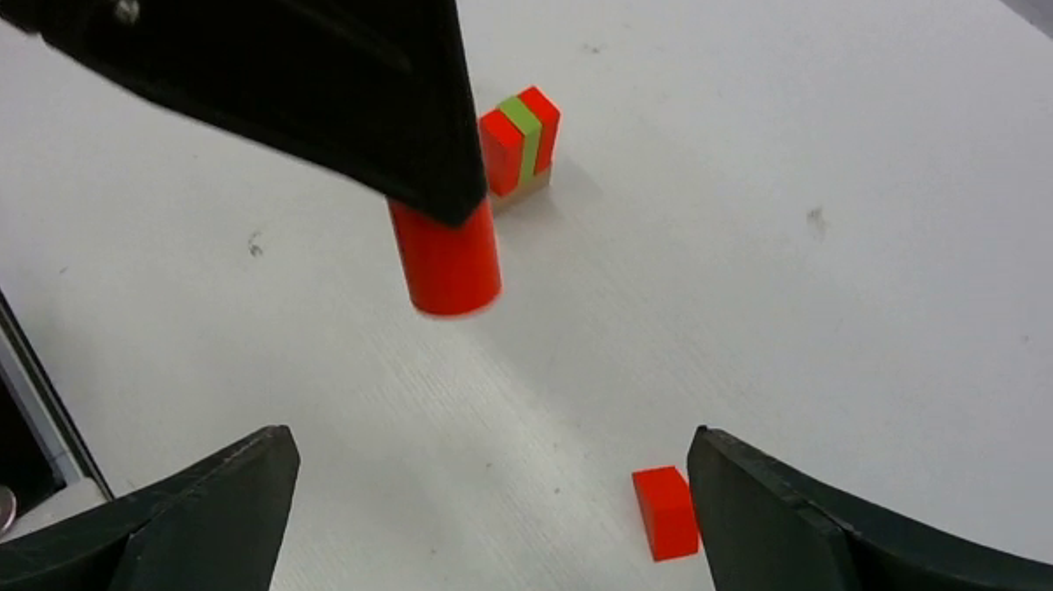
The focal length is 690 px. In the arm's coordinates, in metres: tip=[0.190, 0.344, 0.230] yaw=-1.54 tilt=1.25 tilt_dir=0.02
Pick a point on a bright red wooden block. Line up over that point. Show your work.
Bright red wooden block: pixel (502, 140)
Where the gripper would land: (481, 556)
Offset right in the picture ≈ 0.011 m
Offset up in the picture ≈ 0.205 m
Picture right, in the arm's axes = (cos(yaw), sin(yaw)) = (cos(-1.54), sin(-1.54)) = (0.031, -1.000)
Picture up, in the arm's axes = (-sin(yaw), cos(yaw)) = (1.000, 0.031)
Move = offset right × picture right + offset up × picture up = 0.011 × (0.031, -1.000) + 0.205 × (1.000, 0.031) = (0.205, -0.005) m
Target = tip + move = (0.190, 0.344) + (0.205, -0.005) = (0.395, 0.339) m
Distance to move = √(0.205² + (-0.005)²) = 0.205 m
Already lined up (within 0.02 m)? 0.205 ≥ 0.02, so no
